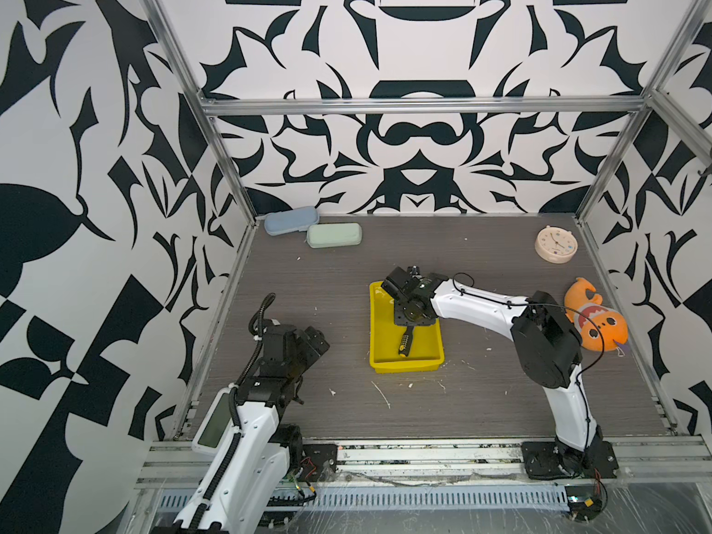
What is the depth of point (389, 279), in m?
0.757
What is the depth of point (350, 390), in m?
0.859
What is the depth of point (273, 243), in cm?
118.1
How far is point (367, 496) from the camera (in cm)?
71.8
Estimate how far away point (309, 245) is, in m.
1.132
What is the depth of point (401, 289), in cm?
74.6
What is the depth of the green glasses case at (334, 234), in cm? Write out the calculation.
True span ~ 19.1 cm
Opposite edges: (305, 237), (362, 232)
Span in the image = sqrt((362 - 305)**2 + (237 - 232)**2) = 57 px
Focal length ~ 350 px
Distance = focal length * true span / span in the image = 350 * 19.1 / 57 = 117.3 cm
